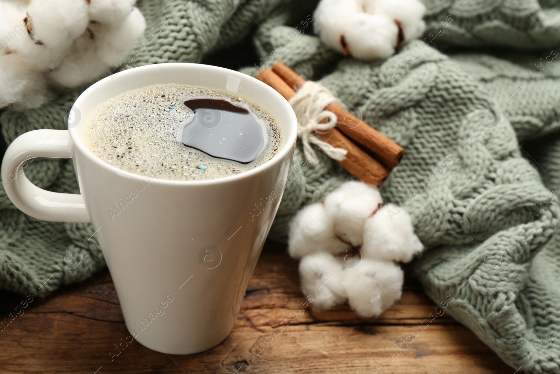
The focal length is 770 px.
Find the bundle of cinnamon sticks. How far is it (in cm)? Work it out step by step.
Position in the image: (345, 133)
Edges: (263, 69), (390, 172)
Size in the image = √((390 - 263)² + (172 - 69)²) = 164 px
Real size ≈ 7.2 cm
Distance from the camera = focal length × real size / size in the image = 770 × 7.2 / 164 = 33.8 cm
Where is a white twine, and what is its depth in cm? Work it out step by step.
Position in the image: (315, 120)
Edges: (306, 82), (331, 158)
Size in the image = √((331 - 306)² + (158 - 82)²) = 80 px
Real size ≈ 3.5 cm
Distance from the camera = focal length × real size / size in the image = 770 × 3.5 / 80 = 33.7 cm
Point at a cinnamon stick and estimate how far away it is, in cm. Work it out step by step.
Position in the image: (335, 140)
Edges: (261, 70), (382, 182)
Size in the image = √((382 - 261)² + (182 - 70)²) = 165 px
Real size ≈ 7.2 cm
Distance from the camera = focal length × real size / size in the image = 770 × 7.2 / 165 = 33.6 cm
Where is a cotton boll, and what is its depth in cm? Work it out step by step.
Position in the image: (99, 50)
Edges: (55, 82), (142, 18)
Size in the image = √((142 - 55)² + (82 - 18)²) = 108 px
Real size ≈ 4.4 cm
Distance from the camera = focal length × real size / size in the image = 770 × 4.4 / 108 = 31.4 cm
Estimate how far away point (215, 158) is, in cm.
26.8
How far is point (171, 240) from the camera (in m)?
0.260
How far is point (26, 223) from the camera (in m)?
0.321
